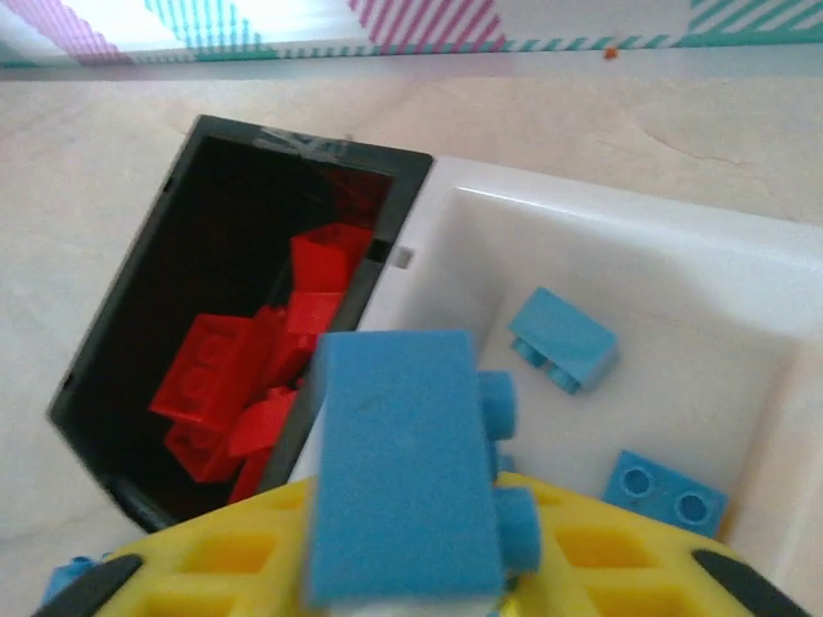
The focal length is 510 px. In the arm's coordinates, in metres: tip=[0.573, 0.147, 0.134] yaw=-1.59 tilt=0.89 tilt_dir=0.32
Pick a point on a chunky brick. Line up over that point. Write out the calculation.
Chunky brick: pixel (406, 464)
Where the gripper would land: (525, 500)
Error right in the picture ~ 0.014 m (as if seen from straight overhead; perspective puts the point's pixel left of the landing spot)
Error up in the picture ~ 0.004 m
Picture right, in the arm's axes = (cos(yaw), sin(yaw)) = (cos(-1.59), sin(-1.59)) = (-0.019, -1.000)
Picture up, in the arm's axes = (-sin(yaw), cos(yaw)) = (1.000, -0.019)
Move = error right * picture right + error up * picture up = 0.014 * (-0.019, -1.000) + 0.004 * (1.000, -0.019) = (0.004, -0.014) m
Goal = tip + move = (0.573, 0.147) + (0.004, -0.014) = (0.577, 0.133) m
Distance to move = sqrt(0.004**2 + (-0.014)**2) = 0.015 m
Lined up before the move (within 0.02 m)? 0.015 < 0.02, so yes
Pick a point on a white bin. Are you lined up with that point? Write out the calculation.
White bin: pixel (669, 257)
Where the gripper would land: (525, 500)
Error right in the picture ~ 0.055 m
Error up in the picture ~ 0.060 m
Picture right, in the arm's axes = (cos(yaw), sin(yaw)) = (cos(-1.59), sin(-1.59)) = (-0.019, -1.000)
Picture up, in the arm's axes = (-sin(yaw), cos(yaw)) = (1.000, -0.019)
Move = error right * picture right + error up * picture up = 0.055 * (-0.019, -1.000) + 0.060 * (1.000, -0.019) = (0.059, -0.056) m
Goal = tip + move = (0.573, 0.147) + (0.059, -0.056) = (0.632, 0.091) m
Distance to move = sqrt(0.059**2 + (-0.056)**2) = 0.081 m
Lined up (within 0.02 m)? 0.081 >= 0.02, so no
